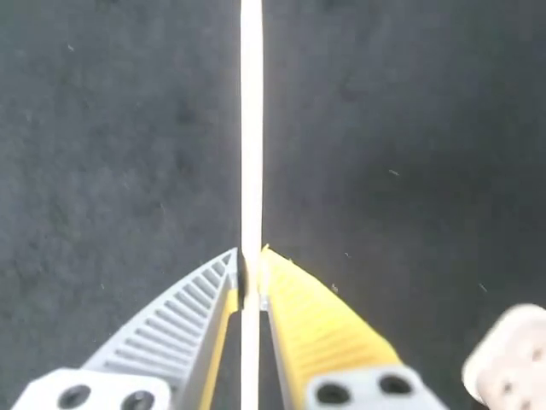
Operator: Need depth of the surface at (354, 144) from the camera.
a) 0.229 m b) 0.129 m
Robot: a
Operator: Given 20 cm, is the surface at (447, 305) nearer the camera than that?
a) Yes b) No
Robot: b
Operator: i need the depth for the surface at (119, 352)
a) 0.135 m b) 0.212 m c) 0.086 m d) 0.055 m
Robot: c
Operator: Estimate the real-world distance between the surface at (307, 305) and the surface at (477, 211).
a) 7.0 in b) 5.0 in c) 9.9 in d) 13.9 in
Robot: a
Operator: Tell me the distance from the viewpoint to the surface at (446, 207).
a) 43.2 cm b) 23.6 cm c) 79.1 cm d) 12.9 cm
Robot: b
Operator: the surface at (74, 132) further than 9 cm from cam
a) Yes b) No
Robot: a
